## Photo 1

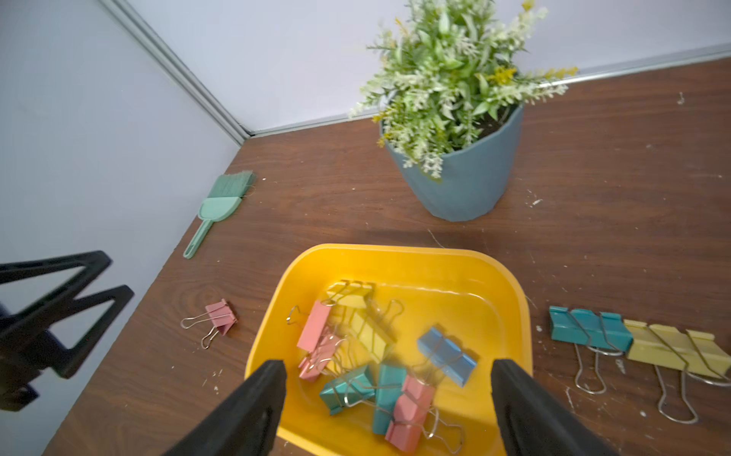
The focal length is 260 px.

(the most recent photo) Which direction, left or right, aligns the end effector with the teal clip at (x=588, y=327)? right
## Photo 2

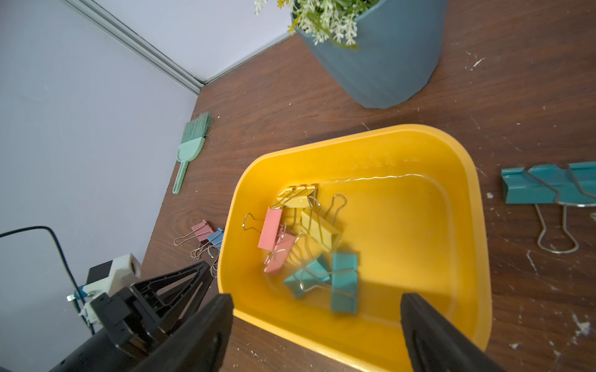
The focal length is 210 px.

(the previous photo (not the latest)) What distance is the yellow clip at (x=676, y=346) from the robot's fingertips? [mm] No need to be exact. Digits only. 239
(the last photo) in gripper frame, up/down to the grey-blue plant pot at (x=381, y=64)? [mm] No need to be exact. 97 up
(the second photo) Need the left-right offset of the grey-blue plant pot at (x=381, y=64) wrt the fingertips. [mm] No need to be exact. 63 to the right
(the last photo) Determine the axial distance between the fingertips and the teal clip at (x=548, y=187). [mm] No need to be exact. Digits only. 73
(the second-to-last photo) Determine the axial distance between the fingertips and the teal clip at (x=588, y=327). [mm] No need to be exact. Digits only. 95
